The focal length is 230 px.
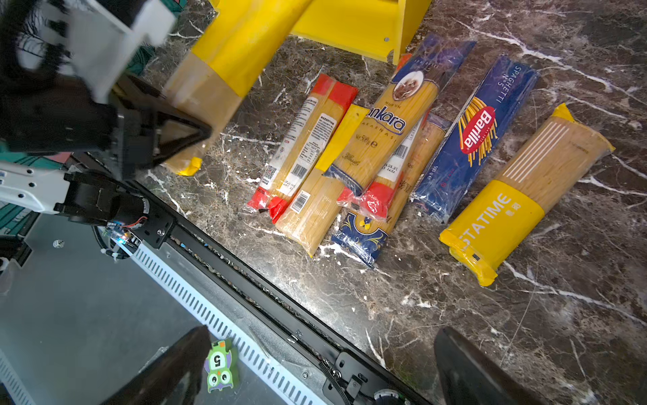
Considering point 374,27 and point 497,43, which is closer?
point 497,43

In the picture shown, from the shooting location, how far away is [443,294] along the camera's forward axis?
35.2 centimetres

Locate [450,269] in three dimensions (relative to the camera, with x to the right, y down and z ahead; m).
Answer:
(0.203, 0.088, 0.356)

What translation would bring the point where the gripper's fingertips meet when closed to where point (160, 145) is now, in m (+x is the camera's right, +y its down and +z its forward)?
(-0.156, -0.109, 0.127)

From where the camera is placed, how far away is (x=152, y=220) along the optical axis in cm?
49.5

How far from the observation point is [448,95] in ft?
1.36

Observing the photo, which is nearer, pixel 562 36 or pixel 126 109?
pixel 126 109

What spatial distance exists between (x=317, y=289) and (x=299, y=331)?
0.07 metres

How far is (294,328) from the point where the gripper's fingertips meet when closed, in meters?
0.33

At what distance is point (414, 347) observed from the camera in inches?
13.60

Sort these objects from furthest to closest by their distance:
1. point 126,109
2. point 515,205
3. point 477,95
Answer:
point 477,95, point 515,205, point 126,109

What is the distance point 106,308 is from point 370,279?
1.828 feet

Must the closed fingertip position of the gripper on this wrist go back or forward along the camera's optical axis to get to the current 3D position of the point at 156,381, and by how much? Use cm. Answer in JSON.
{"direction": "back", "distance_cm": 2.7}

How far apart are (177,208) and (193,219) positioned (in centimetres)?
5.4

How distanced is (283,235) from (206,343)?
1.106 ft

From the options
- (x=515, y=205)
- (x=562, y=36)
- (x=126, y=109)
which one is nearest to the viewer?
(x=126, y=109)

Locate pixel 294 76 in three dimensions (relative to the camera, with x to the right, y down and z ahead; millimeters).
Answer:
(-59, -276, 501)

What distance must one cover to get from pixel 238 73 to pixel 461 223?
357 mm

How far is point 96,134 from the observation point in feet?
0.62

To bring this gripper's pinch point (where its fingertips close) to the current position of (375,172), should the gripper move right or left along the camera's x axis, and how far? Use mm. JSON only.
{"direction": "right", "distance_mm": 84}

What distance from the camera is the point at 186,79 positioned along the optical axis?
24.4 centimetres

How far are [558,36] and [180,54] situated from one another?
814mm

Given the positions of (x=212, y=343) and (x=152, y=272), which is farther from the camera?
(x=152, y=272)

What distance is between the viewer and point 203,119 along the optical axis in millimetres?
252

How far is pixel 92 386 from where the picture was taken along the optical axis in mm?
451

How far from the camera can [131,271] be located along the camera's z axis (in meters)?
0.49

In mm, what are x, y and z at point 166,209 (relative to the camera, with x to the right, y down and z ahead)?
(-341, 0, 502)
